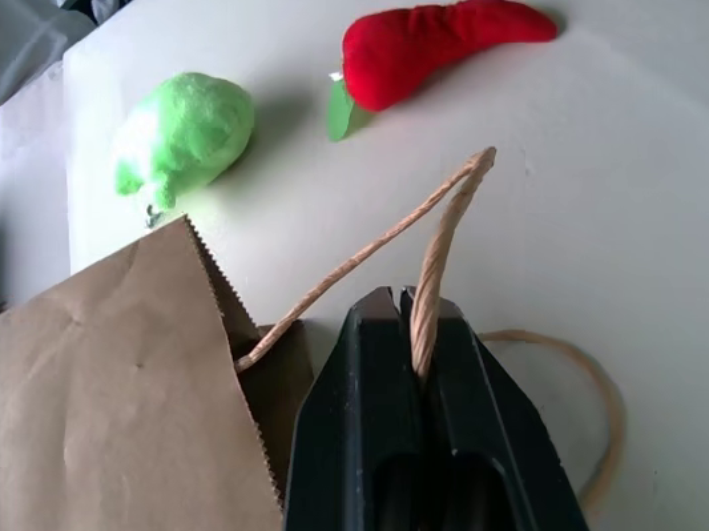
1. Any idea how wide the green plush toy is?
about 2.4 inches
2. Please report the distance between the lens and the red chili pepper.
about 9.8 inches
